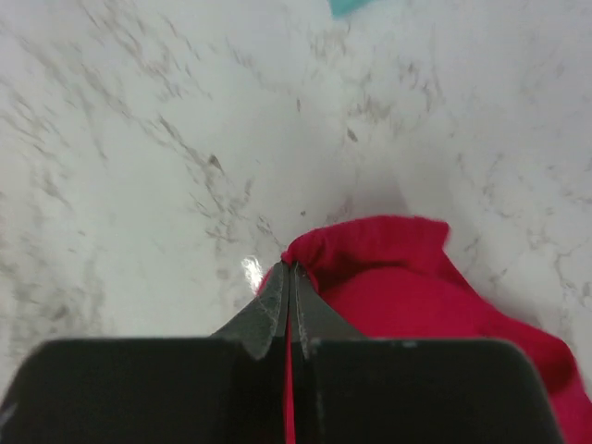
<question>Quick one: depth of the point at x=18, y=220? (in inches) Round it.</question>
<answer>15</answer>
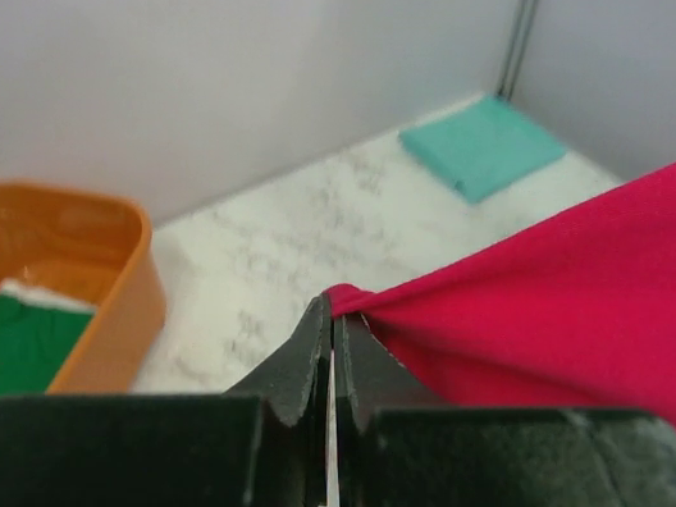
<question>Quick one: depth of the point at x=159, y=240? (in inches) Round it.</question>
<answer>31</answer>
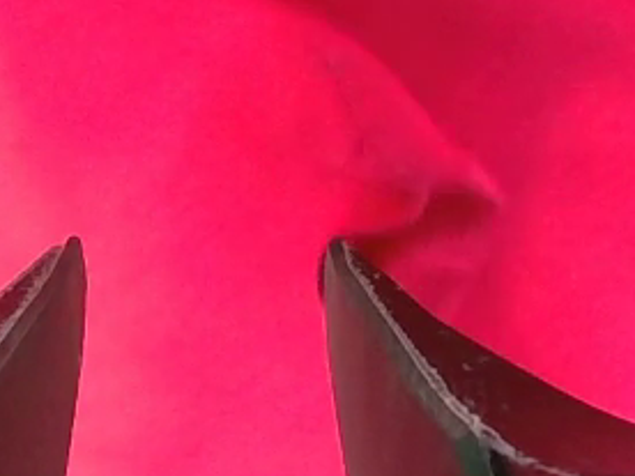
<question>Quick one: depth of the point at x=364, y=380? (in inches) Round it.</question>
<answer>4</answer>
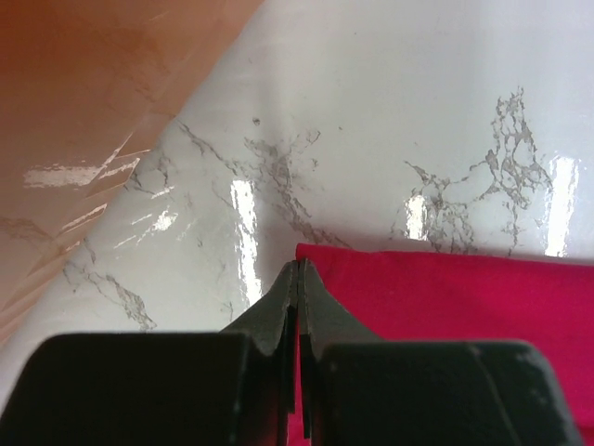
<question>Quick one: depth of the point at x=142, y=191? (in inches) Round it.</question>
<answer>7</answer>
